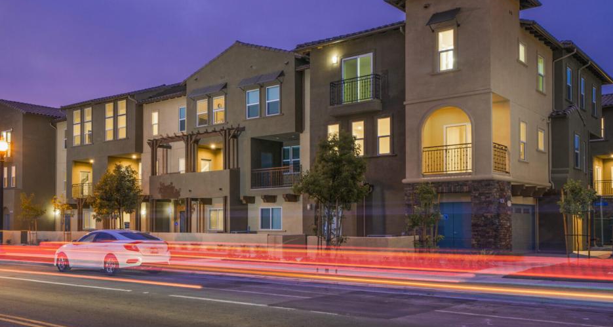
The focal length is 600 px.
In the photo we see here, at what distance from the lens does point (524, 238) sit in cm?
2644

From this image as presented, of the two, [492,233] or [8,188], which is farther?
[8,188]

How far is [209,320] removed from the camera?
1109 cm

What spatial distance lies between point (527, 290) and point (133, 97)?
96.7ft

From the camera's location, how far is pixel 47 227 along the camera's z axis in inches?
1791

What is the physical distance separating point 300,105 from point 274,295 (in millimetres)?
16663

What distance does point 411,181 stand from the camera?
24.8 metres

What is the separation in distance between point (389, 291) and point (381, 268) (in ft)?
14.7

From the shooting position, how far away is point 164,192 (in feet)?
114

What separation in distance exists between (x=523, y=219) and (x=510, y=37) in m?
7.87

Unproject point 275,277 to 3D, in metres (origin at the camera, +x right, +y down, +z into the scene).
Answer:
(-0.96, 3.56, 18.84)

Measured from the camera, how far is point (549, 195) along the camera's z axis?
93.0 feet

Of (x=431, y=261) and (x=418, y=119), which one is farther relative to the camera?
(x=418, y=119)

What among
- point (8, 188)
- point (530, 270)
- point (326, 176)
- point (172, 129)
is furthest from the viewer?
point (8, 188)

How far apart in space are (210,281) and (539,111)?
683 inches

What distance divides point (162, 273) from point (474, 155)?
12.6 m

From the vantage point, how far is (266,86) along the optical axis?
3167 cm

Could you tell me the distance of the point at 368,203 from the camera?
27.2m

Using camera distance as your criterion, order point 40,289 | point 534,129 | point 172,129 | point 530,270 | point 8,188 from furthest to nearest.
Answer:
point 8,188 > point 172,129 > point 534,129 > point 530,270 > point 40,289

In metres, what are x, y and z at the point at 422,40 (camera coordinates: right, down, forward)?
(4.81, -5.11, 25.07)

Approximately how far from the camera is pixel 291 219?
3100 cm

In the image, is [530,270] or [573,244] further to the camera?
[573,244]

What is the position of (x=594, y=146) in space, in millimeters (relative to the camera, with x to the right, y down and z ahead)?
(17563, -1041, 37084)
